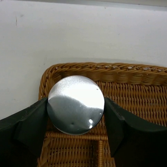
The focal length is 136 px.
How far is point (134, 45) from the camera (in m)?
0.328
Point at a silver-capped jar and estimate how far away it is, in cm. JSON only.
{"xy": [74, 94], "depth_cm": 12.8}
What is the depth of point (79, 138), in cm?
21.4
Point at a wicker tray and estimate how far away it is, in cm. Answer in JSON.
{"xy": [135, 71], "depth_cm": 24.8}
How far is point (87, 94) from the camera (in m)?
0.130
